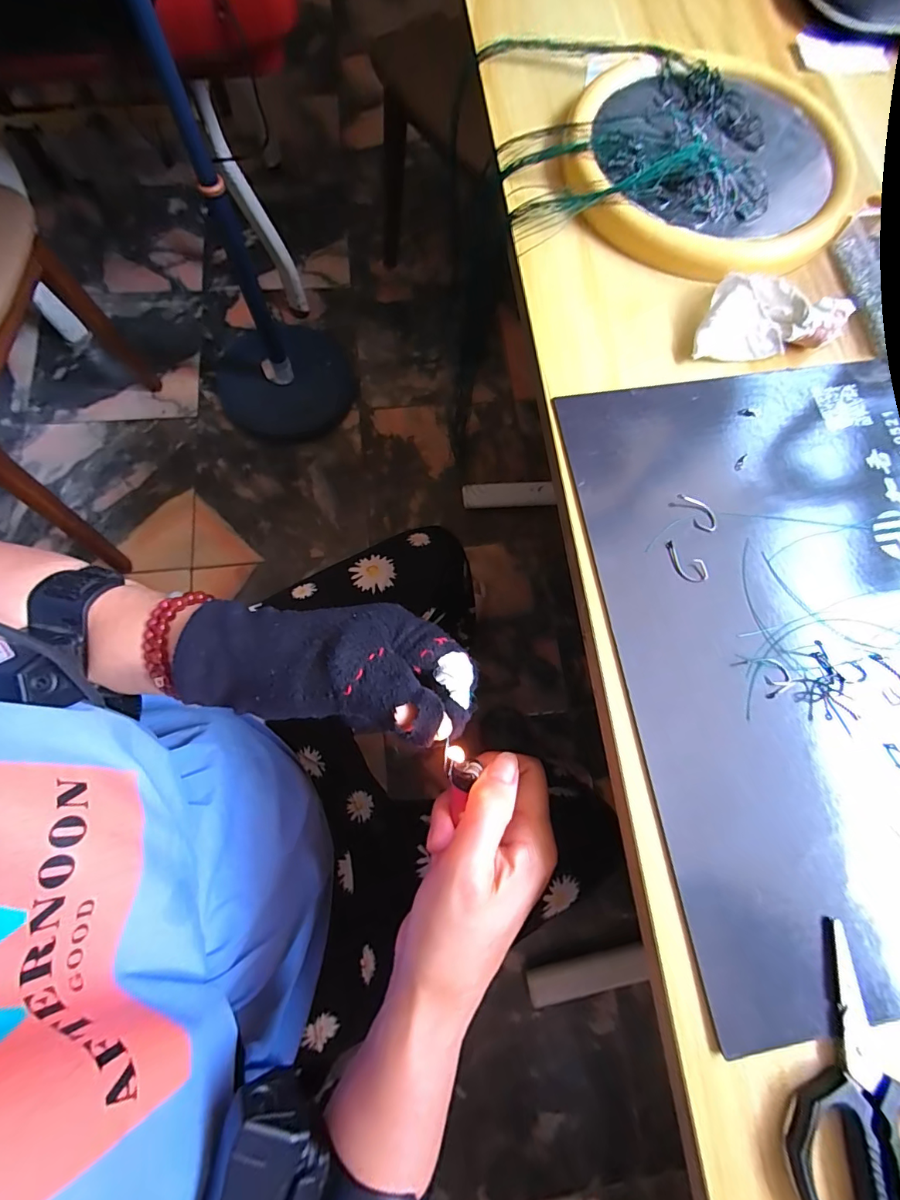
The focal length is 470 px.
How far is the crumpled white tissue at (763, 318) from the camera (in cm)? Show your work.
Opposite edges: (702, 320), (846, 326)
Physical size ≈ 8.2 cm
Size in the image = √((846 − 702)² + (326 − 320)²) = 144 px
Distance from the camera = focal length × physical size ÷ size in the image = 470 × 8.2 ÷ 144 = 26.8 cm
